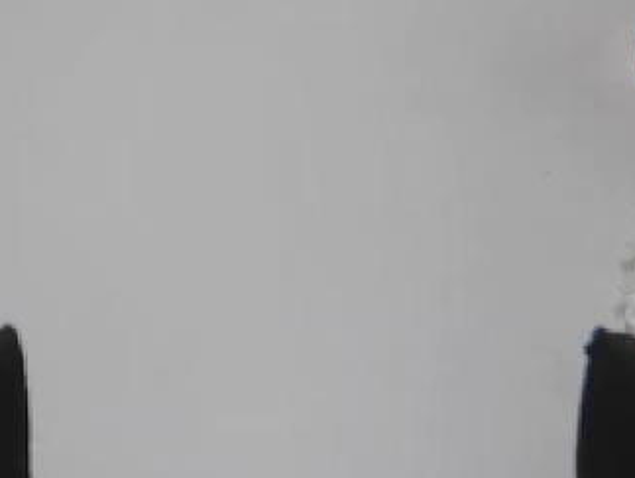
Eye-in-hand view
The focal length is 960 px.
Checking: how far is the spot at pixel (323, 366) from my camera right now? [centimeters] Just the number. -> 39.2
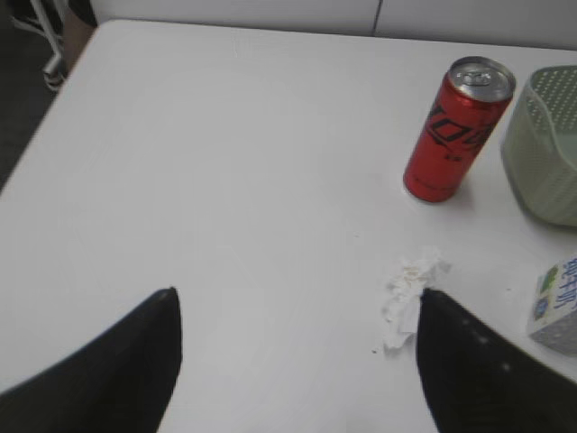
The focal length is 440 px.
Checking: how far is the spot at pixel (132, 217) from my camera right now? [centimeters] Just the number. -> 43.2
